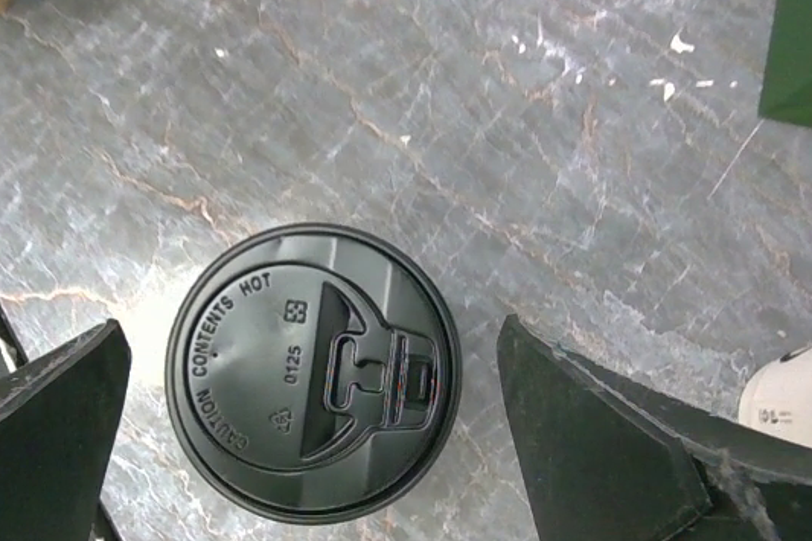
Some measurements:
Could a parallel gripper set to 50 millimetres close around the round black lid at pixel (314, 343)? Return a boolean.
False
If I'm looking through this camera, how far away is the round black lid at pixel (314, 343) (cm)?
It's roughly 18.5 centimetres from the lens.
